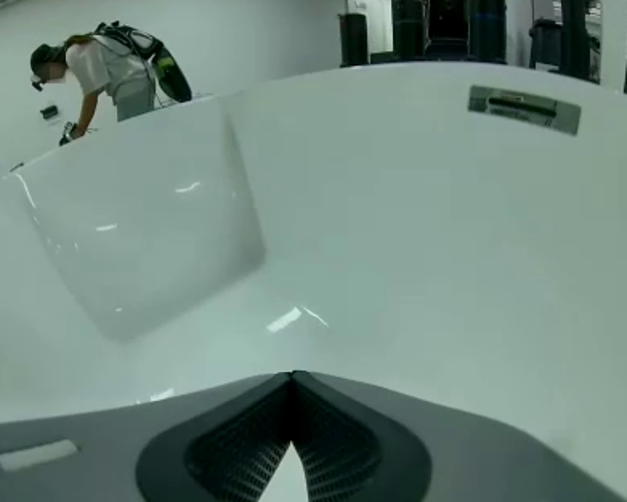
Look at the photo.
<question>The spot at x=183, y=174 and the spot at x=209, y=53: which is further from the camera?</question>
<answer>That's the spot at x=209, y=53.</answer>
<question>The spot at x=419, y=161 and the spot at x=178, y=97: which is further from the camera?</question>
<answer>That's the spot at x=178, y=97.</answer>
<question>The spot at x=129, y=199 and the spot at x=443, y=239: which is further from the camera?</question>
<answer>That's the spot at x=129, y=199.</answer>
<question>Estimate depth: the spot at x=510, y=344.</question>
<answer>11.0 inches or so.</answer>
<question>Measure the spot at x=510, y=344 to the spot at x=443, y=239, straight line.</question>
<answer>Estimated: 7.0 inches.</answer>
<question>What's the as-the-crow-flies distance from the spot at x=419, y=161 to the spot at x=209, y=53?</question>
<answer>Roughly 133.0 inches.</answer>
